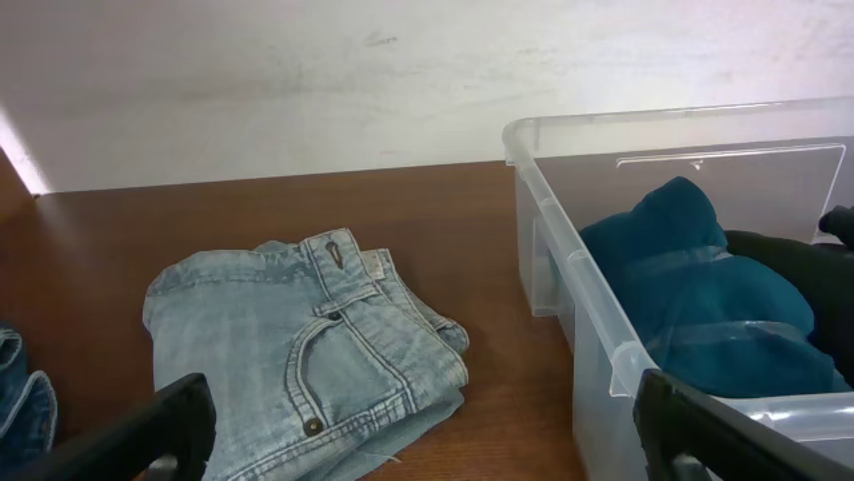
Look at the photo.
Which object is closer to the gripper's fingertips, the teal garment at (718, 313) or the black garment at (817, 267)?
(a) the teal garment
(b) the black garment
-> a
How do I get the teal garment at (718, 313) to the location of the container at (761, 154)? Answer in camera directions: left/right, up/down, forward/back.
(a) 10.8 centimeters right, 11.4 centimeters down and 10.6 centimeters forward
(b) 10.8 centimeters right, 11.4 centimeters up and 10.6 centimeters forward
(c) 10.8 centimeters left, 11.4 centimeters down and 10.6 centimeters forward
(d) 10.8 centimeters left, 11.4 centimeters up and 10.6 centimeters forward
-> b
